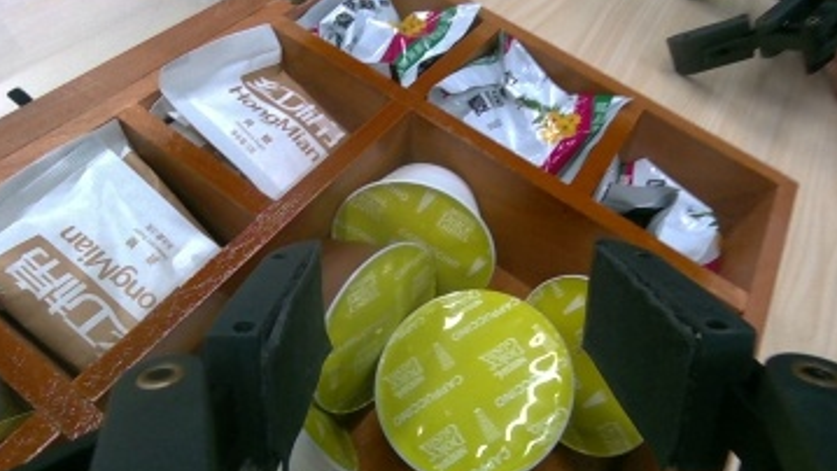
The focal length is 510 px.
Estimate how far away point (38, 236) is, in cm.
13.3
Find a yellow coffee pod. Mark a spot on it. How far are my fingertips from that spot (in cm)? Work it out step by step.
Where the fingertips would meet: pixel (451, 278), depth: about 11.4 cm
Yellow coffee pod: pixel (474, 369), depth: about 13.6 cm
Ahead = object depth - fingertip depth = 13.6 - 11.4 = 2.2 cm
Right of the fingertips: about 0.8 cm
Down from the fingertips: about 2.6 cm
Distance = sqrt(ahead^2 + right^2 + down^2) = sqrt(2.2^2 + 0.8^2 + 2.6^2) = 3.5 cm
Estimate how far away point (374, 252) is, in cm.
13.7
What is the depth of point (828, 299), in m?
0.220
